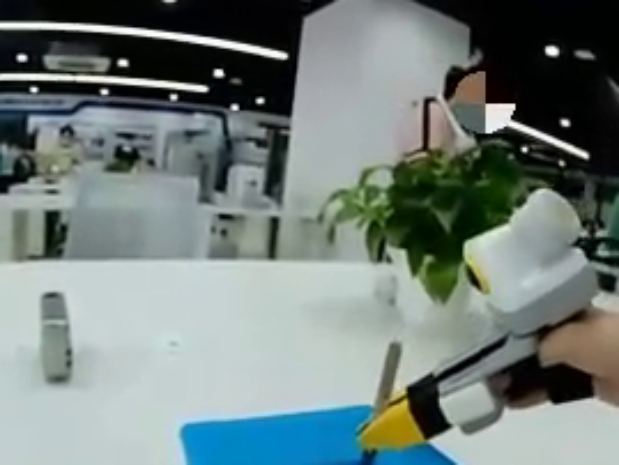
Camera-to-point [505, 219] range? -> 72.4 cm, roughly.
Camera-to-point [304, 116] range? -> 369.1 cm, roughly.
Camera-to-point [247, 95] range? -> 491.2 cm, roughly.
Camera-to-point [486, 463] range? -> 39.1 cm, roughly.
